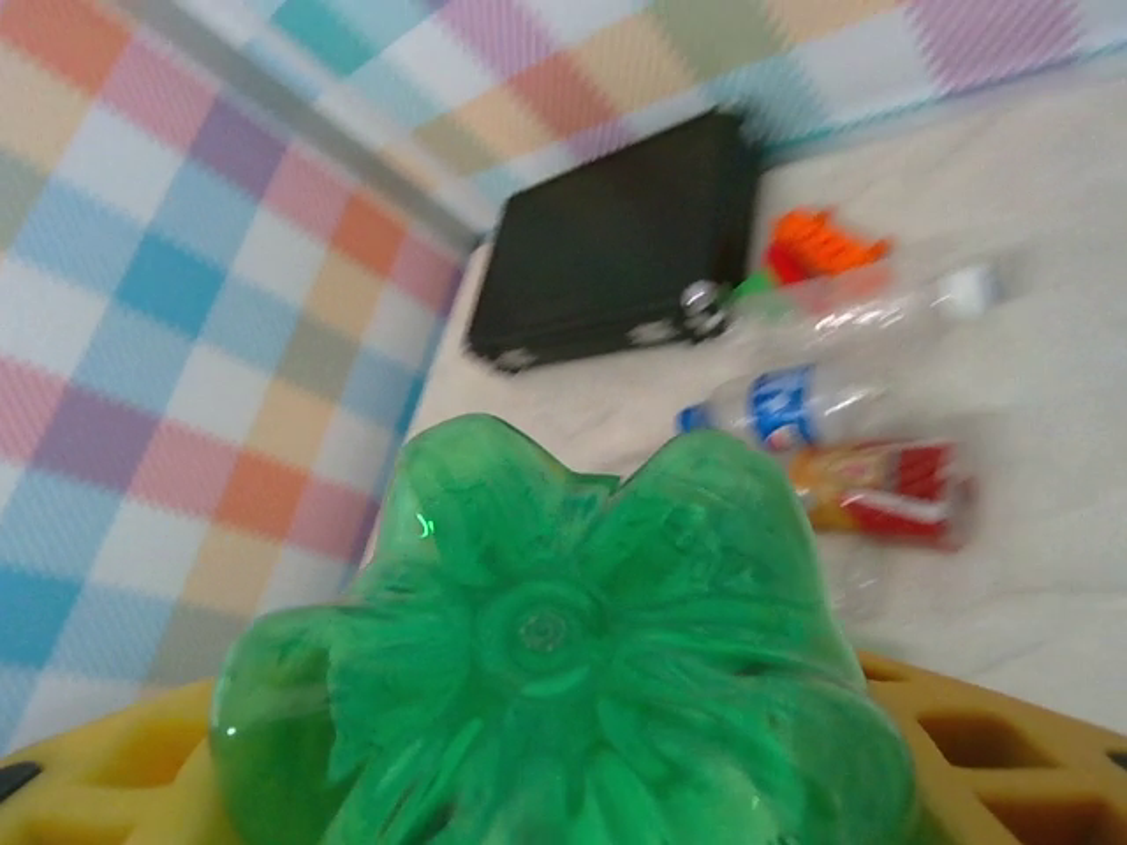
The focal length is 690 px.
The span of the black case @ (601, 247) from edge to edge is 30.0 cm.
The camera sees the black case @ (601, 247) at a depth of 62.8 cm.
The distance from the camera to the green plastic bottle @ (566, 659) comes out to 6.4 cm.
